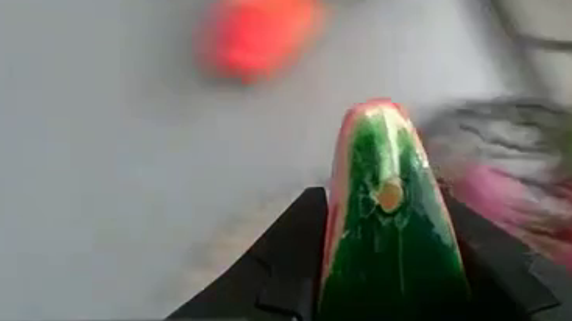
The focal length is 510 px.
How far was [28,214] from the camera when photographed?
313mm

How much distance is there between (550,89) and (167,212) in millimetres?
379

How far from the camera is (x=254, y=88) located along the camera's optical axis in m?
0.397

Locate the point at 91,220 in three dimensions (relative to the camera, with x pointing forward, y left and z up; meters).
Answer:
(0.319, 0.115, -0.035)

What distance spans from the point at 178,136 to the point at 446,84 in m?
0.244

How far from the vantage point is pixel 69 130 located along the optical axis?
0.345 m

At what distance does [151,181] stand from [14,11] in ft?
0.554

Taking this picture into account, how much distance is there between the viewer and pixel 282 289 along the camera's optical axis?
0.067m

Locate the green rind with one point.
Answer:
(387, 242)

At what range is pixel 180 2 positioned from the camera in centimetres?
42.4

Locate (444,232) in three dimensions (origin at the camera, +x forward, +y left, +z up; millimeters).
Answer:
(70, -22, -10)

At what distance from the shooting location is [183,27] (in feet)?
1.346

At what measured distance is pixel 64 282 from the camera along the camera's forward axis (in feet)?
0.980

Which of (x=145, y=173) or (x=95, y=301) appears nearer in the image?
(x=95, y=301)

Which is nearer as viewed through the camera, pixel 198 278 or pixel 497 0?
pixel 198 278

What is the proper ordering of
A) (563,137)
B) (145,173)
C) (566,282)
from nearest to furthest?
(566,282)
(563,137)
(145,173)

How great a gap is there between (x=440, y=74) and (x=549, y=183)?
8.00 inches

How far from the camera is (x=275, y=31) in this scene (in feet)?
1.219
